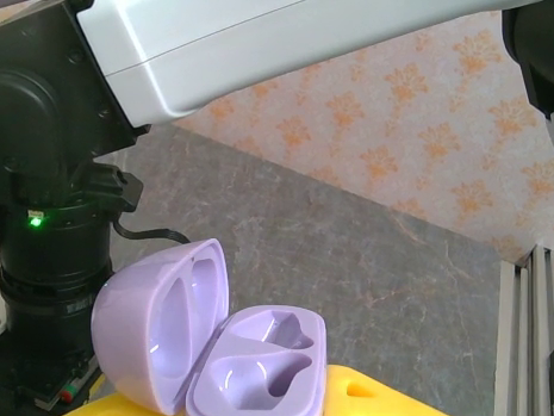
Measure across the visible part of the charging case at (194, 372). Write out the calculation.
Physical size ≈ 3.4 cm
Edges: (104, 372), (325, 372)
Size in pixels = 325 - 104 = 221 px
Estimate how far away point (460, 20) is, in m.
0.577
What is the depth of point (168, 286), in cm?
7.2
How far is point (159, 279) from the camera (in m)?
0.070
